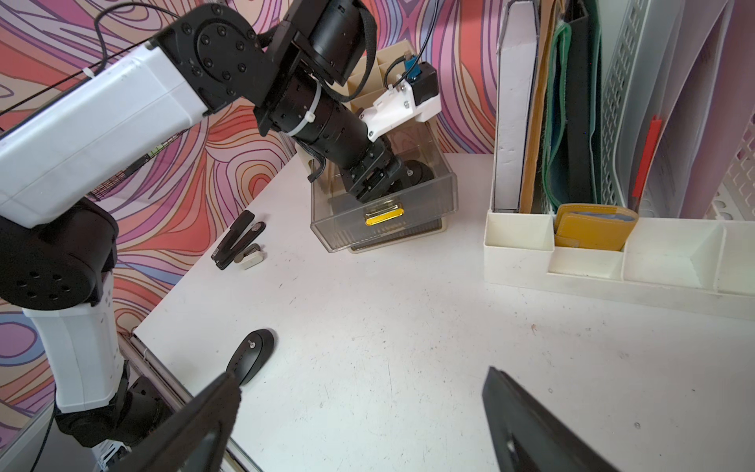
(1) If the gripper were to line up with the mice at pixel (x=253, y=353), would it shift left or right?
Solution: Left.
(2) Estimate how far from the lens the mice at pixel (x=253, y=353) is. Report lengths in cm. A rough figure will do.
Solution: Depth: 47 centimetres.
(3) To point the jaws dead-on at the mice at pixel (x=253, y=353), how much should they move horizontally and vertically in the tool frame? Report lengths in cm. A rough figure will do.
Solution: The gripper should go 20 centimetres to the left and 30 centimetres down.
